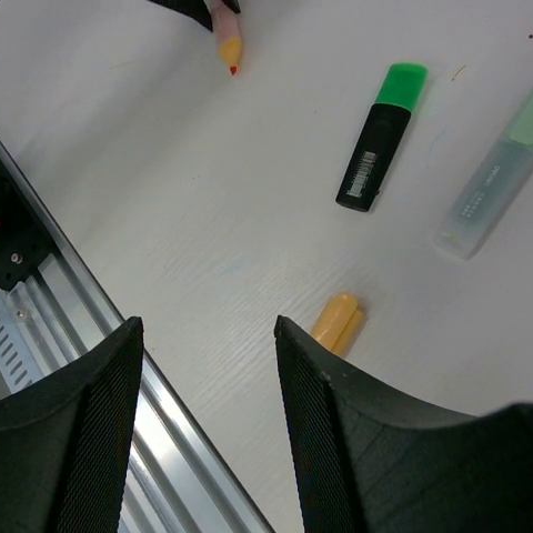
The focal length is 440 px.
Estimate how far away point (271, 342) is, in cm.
30.5
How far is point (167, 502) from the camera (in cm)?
31.2
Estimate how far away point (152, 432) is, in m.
0.33
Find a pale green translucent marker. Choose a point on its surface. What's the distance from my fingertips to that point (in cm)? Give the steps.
Where the fingertips would meet: pixel (207, 328), depth: about 14.9 cm
Pale green translucent marker: pixel (493, 188), depth: about 25.7 cm
Forward = object depth - fingertip depth = 25.7 - 14.9 = 10.8 cm
Right of the fingertips: about 16.9 cm
Down from the fingertips: about -6.8 cm
Distance = sqrt(forward^2 + right^2 + down^2) = sqrt(10.8^2 + 16.9^2 + (-6.8)^2) = 21.2 cm
